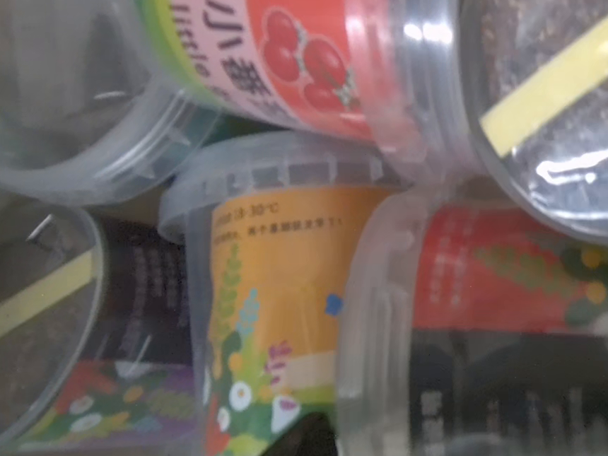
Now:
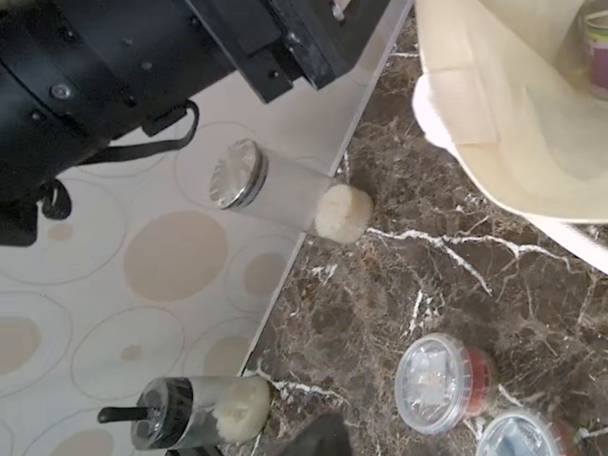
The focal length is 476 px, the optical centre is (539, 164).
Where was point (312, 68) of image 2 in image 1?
moved
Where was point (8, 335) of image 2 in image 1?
out of view
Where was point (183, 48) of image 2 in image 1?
moved
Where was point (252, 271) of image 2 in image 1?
out of view
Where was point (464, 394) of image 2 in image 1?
out of view
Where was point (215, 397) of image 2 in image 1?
out of view
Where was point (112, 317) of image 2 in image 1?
out of view
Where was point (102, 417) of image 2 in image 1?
out of view
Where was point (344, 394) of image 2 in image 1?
out of view
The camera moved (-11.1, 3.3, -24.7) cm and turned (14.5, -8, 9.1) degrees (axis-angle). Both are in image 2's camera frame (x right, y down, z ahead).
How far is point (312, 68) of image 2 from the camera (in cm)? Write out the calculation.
Same point in image 1: it moved, so can't triangulate
Depth by eye ~ 18.0 cm
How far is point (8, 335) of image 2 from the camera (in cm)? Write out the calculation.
Same point in image 1: out of view, so can't triangulate
Depth by eye ~ 46.4 cm
